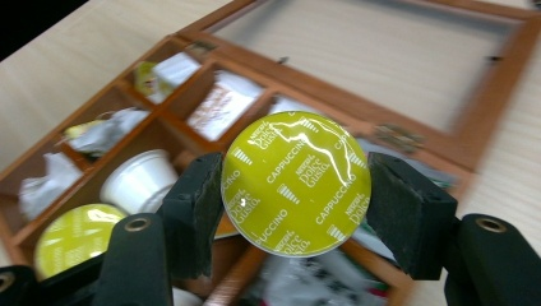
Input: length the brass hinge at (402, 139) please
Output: 2.6 cm
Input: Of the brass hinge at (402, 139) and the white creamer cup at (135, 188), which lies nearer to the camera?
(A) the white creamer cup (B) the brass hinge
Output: B
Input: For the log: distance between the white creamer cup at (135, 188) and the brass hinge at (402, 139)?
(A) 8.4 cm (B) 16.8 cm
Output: B
